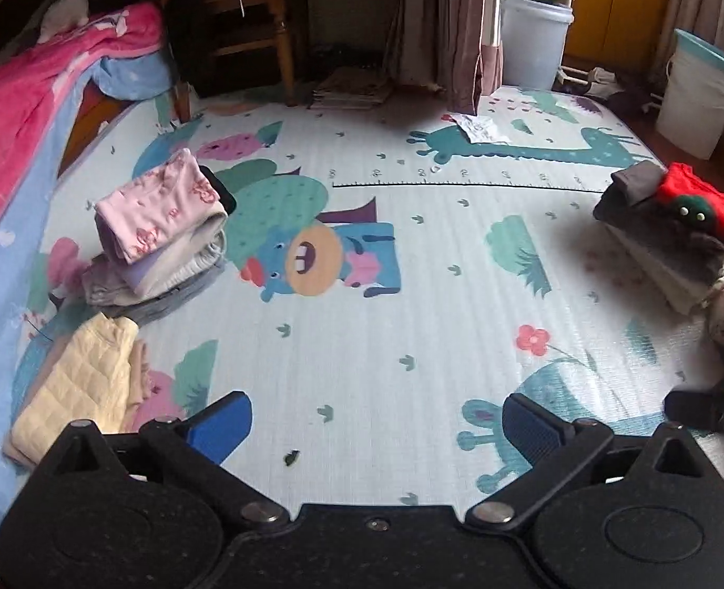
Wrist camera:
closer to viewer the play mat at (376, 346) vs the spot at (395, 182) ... the play mat at (376, 346)
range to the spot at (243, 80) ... 124.0 cm
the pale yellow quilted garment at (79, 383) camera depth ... 45.0 cm
